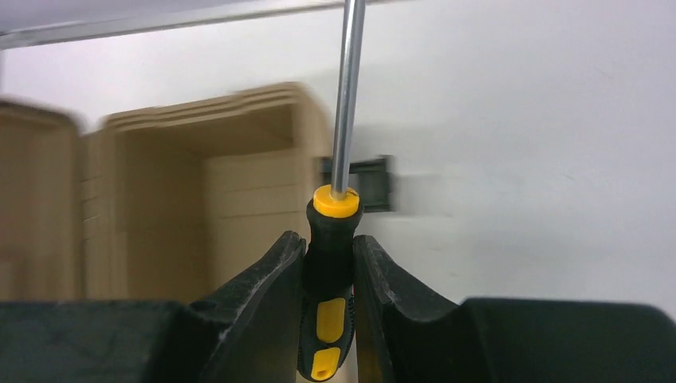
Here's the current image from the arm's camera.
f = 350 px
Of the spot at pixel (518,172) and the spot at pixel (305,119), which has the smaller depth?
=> the spot at pixel (305,119)
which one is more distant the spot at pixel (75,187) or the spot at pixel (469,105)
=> The spot at pixel (469,105), it's more distant.
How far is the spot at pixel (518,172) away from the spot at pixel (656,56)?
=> That's roughly 196mm.
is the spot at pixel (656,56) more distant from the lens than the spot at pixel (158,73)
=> no
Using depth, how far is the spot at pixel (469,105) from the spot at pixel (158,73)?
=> approx 470mm
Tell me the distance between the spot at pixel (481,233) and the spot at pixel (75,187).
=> They're about 449mm apart.
